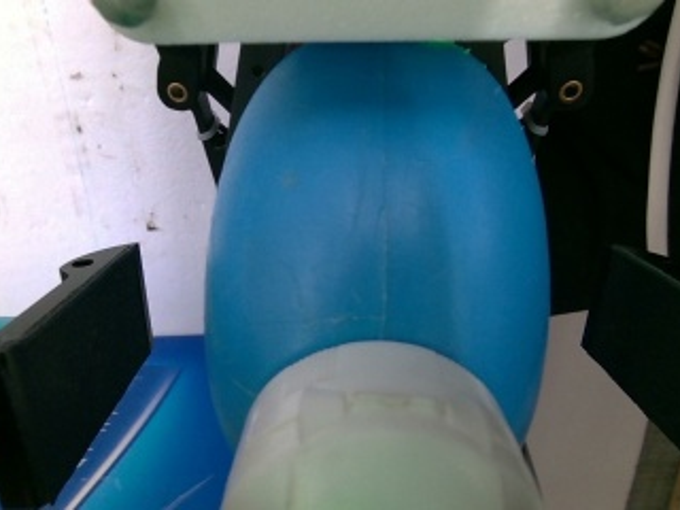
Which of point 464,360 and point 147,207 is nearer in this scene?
point 464,360

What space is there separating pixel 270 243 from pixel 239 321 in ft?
0.050

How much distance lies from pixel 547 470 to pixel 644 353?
4.590ft

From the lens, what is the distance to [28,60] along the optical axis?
0.275m

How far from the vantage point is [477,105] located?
0.089 meters

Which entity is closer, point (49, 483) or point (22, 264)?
point (49, 483)

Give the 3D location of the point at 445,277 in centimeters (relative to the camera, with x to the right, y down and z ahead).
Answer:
(1.8, 0.4, 7.8)

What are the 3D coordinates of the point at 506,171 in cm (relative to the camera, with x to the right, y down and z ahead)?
(3.1, -1.5, 8.6)

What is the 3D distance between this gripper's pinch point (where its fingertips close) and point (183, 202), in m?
0.226

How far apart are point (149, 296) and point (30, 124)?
0.441ft

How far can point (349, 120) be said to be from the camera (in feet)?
0.277

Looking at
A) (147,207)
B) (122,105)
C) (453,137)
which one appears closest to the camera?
(453,137)

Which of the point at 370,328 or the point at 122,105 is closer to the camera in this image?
the point at 370,328

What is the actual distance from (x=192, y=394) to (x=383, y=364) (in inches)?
8.64

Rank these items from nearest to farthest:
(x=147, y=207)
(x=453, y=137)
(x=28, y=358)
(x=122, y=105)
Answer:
(x=28, y=358) < (x=453, y=137) < (x=122, y=105) < (x=147, y=207)

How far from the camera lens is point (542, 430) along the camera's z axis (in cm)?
122.2

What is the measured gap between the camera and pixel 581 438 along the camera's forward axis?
1234 mm

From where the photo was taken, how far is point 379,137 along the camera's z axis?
3.27 inches

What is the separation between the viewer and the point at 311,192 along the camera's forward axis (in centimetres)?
8.1

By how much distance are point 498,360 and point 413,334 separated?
16mm

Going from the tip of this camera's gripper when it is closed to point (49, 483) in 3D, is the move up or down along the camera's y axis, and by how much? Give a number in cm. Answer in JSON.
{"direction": "down", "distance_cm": 2.6}

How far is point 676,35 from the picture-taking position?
1.079ft

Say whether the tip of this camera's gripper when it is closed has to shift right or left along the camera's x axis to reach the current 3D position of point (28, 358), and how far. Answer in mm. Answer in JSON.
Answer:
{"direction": "left", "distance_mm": 49}

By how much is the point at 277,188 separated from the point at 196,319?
0.273 meters

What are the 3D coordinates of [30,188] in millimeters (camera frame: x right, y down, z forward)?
(-206, -44, 299)

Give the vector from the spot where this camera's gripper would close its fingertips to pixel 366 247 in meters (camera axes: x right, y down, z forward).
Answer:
(-0.002, -0.009, -0.035)

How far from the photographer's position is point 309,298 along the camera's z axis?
7.8cm
